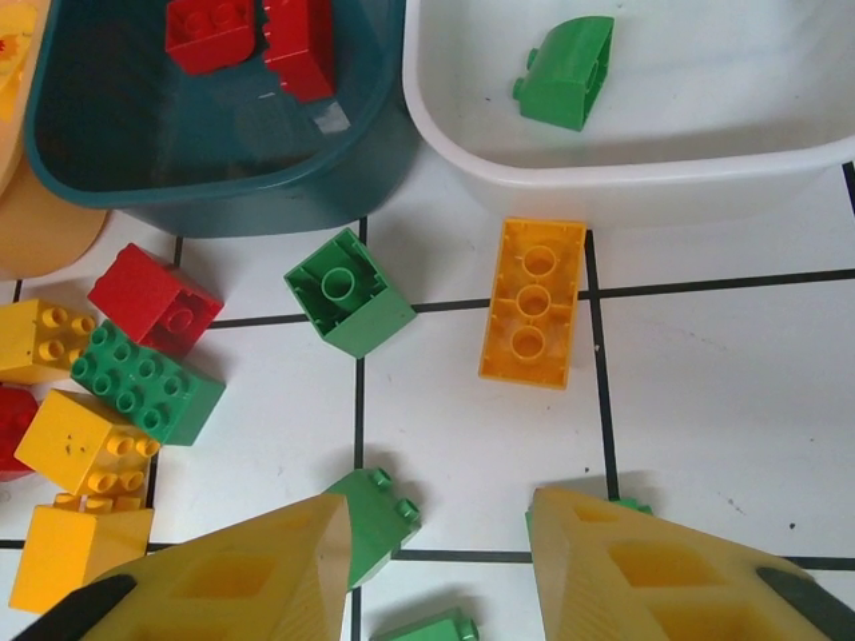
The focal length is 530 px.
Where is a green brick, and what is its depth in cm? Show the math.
Position in the image: (342, 290)
Opposite edges: (314, 254), (382, 342)
Size in pixels = √((382 − 314)² + (342 − 254)²) = 111 px
Real size ≈ 4.5 cm
Distance = focal length × real size ÷ size in pixels = 530 × 4.5 ÷ 111 = 21.5 cm
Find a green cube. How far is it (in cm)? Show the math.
Position in the image: (384, 521)
Opposite edges: (365, 470), (387, 561)
Size in pixels = √((387 − 365)² + (561 − 470)²) = 94 px
Real size ≈ 3.3 cm
Distance = focal length × real size ÷ size in pixels = 530 × 3.3 ÷ 94 = 18.6 cm
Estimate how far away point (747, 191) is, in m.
0.171
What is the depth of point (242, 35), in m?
0.264
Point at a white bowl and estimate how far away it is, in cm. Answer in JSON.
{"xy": [723, 110], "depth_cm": 21.8}
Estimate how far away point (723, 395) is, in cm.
19.4
